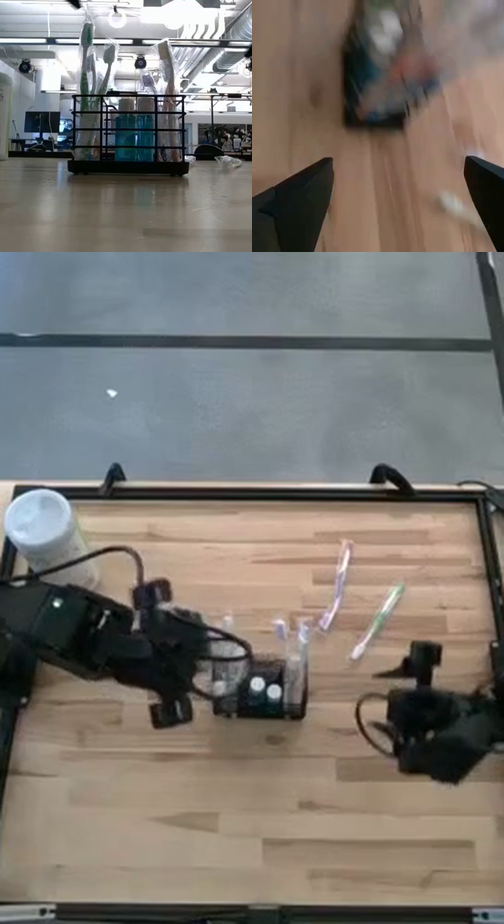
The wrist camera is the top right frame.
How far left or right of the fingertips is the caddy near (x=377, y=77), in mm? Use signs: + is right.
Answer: -15
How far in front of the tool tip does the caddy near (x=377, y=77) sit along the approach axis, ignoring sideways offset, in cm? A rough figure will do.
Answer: 12
